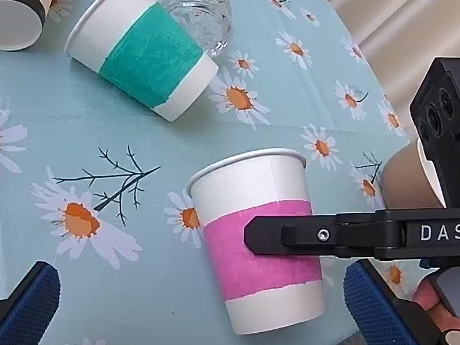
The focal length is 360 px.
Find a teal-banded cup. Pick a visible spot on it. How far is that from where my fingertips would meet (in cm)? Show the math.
Where the fingertips would meet: pixel (205, 259), depth: about 13.1 cm
Teal-banded cup: pixel (127, 39), depth: about 21.4 cm
Ahead = object depth - fingertip depth = 21.4 - 13.1 = 8.3 cm
Right of the fingertips: about -4.9 cm
Down from the fingertips: about -11.4 cm
Total distance = sqrt(ahead^2 + right^2 + down^2) = sqrt(8.3^2 + (-4.9)^2 + (-11.4)^2) = 14.9 cm
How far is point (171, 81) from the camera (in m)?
0.23
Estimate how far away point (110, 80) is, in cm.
23.9
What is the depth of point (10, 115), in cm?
20.6
